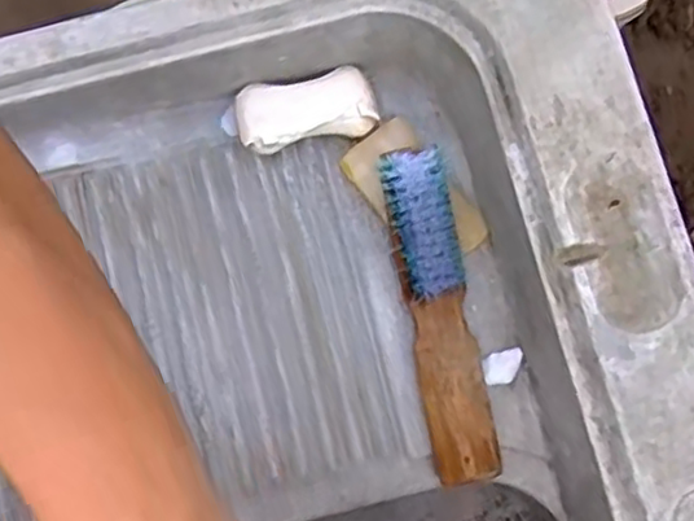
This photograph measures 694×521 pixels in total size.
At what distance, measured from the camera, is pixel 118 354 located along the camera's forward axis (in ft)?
0.748

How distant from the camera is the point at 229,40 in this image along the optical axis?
473 mm

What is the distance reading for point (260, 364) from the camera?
19.80 inches

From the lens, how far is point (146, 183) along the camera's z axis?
0.512 metres

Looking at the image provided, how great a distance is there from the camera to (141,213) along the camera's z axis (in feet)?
1.669

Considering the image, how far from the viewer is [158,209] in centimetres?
50.8

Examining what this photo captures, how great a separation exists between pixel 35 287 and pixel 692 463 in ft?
1.143

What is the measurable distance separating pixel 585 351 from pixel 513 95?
0.149 meters

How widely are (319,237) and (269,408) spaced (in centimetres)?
11.7

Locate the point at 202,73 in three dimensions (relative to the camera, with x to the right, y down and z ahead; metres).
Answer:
(-0.091, -0.118, 0.496)

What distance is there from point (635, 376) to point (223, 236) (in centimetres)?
25.9

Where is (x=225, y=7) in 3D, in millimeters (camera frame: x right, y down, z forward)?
(-71, -148, 463)

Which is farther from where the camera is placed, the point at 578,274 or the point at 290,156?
the point at 290,156

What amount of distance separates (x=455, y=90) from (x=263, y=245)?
16.5 cm

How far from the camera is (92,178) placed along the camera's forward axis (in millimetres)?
518

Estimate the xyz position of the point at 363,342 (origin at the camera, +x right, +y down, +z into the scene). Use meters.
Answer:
(0.010, 0.053, 0.518)

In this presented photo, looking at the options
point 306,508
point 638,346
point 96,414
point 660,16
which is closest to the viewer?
point 96,414

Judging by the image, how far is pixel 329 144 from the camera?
0.540 metres

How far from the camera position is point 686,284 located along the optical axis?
17.25 inches

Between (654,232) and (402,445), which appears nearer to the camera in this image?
(654,232)

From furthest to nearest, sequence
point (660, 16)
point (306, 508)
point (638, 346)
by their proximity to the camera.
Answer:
point (660, 16) > point (306, 508) > point (638, 346)

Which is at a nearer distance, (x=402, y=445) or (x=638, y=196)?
(x=638, y=196)

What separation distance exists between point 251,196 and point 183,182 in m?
0.046
